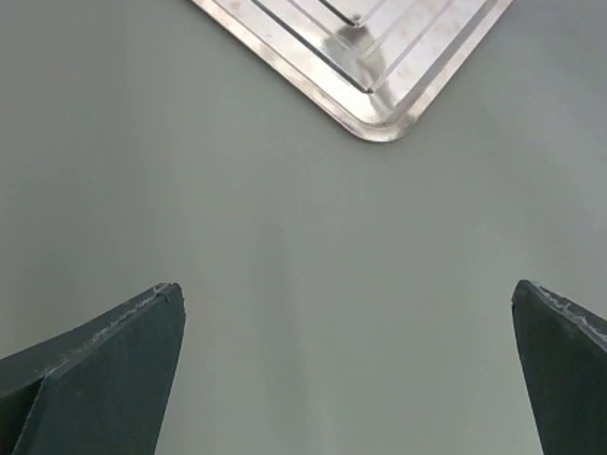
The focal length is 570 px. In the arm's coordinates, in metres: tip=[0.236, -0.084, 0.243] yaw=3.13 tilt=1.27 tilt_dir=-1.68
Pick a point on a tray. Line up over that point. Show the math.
Tray: at (372, 24)
Spot straight below the gripper: (238, 383)
Error right in the image ≈ 0.090 m
Error up in the image ≈ 0.291 m
Image right, in the arm's axes = (cos(yaw), sin(yaw)) = (cos(3.13), sin(3.13)) = (-1.000, 0.012)
Image up, in the arm's axes = (-sin(yaw), cos(yaw)) = (-0.012, -1.000)
Move = error right × image right + error up × image up = 0.090 × (-1.000, 0.012) + 0.291 × (-0.012, -1.000) = (-0.093, -0.290) m
Goal = tip + move = (0.236, -0.084) + (-0.093, -0.290) = (0.143, -0.374) m
Length of the move = √((-0.093)² + (-0.290)²) = 0.305 m
Lined up before moving (within 0.02 m)? 0.305 ≥ 0.02, so no
